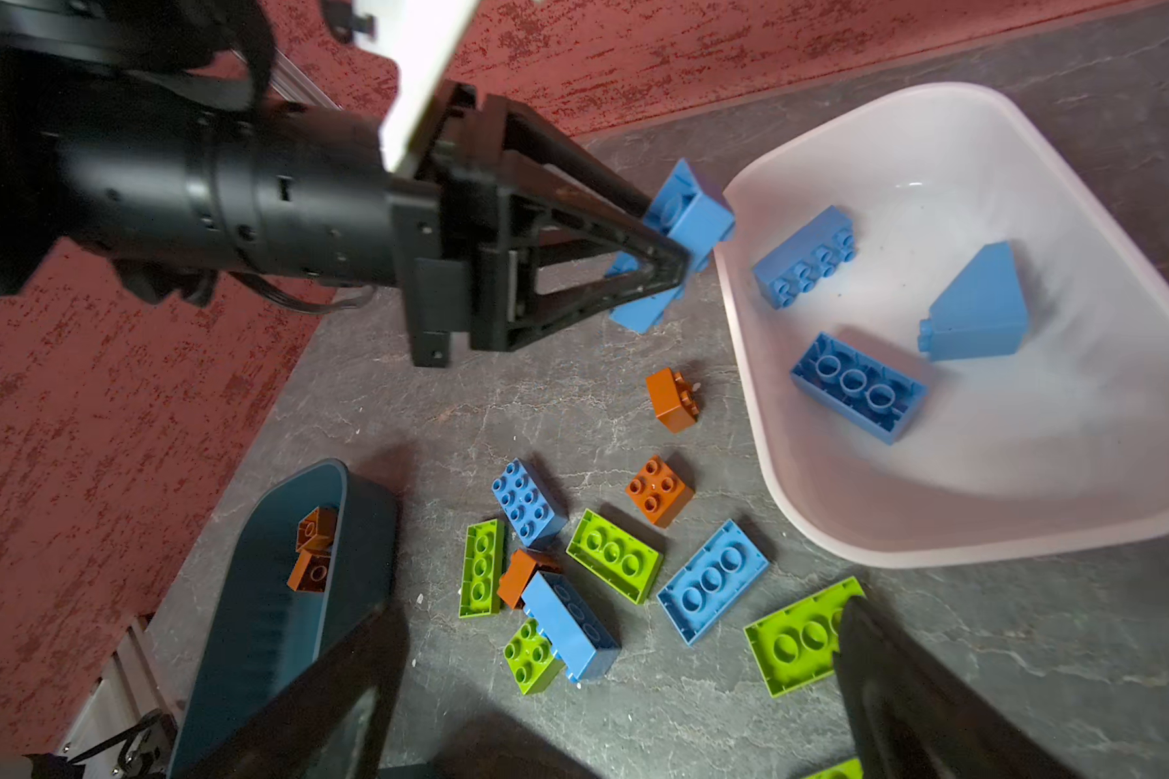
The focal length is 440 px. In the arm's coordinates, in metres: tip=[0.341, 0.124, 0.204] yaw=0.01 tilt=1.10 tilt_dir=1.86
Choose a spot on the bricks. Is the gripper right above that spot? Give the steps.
Bricks: pixel (613, 556)
Going straight down, the gripper lands at: (777, 650)
Offset right in the picture ≈ -0.097 m
Offset up in the picture ≈ 0.053 m
Picture right, in the arm's axes = (cos(yaw), sin(yaw)) = (cos(0.01), sin(0.01)) = (1.000, 0.010)
Picture up, in the arm's axes = (-sin(yaw), cos(yaw)) = (-0.010, 1.000)
Move = offset right · picture right + offset up · picture up = -0.097 · (1.000, 0.010) + 0.053 · (-0.010, 1.000) = (-0.098, 0.052) m
Goal = tip + move = (0.341, 0.124) + (-0.098, 0.052) = (0.243, 0.176) m
Length of the move = √((-0.098)² + 0.052²) = 0.111 m
Lined up (within 0.02 m)? 0.111 ≥ 0.02, so no
